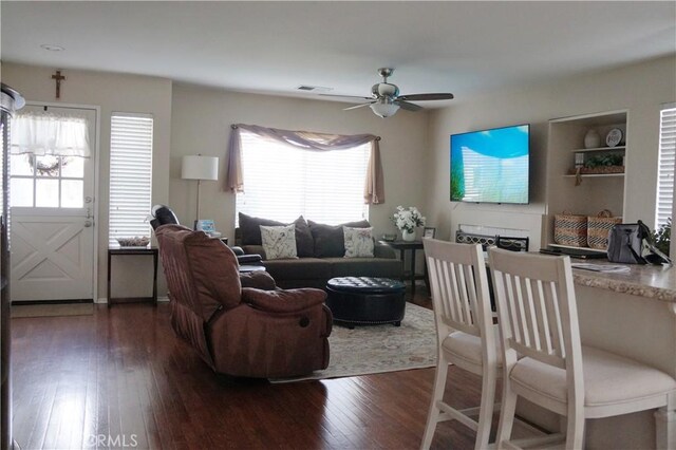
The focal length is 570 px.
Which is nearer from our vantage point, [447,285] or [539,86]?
[447,285]

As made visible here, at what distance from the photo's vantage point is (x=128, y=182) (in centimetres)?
642

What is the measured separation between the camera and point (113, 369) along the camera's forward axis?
3939mm

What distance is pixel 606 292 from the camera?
2.47 meters

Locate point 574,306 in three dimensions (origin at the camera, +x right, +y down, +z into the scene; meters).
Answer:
(0.79, 0.27, 1.89)

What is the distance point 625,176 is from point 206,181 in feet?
15.4

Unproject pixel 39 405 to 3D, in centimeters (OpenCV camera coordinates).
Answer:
(-170, 102, 322)

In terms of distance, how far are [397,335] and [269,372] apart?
68.0 inches

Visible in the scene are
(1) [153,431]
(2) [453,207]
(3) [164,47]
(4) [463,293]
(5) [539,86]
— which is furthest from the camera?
(2) [453,207]

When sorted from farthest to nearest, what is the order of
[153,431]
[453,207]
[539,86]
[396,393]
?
1. [453,207]
2. [539,86]
3. [396,393]
4. [153,431]

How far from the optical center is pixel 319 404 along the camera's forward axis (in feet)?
11.2

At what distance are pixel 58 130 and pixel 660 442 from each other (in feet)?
19.9

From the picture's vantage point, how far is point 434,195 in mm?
8188

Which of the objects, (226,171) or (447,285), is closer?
(447,285)

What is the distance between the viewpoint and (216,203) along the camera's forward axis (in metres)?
7.16

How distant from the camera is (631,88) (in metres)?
5.31

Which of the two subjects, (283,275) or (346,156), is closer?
(283,275)

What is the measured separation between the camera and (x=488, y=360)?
232cm

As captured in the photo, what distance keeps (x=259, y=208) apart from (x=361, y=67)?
258 centimetres

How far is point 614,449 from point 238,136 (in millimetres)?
5750

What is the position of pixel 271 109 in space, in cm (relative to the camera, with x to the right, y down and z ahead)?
(-87, -152, 745)

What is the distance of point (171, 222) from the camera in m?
5.03

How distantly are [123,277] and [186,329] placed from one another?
2.75 m
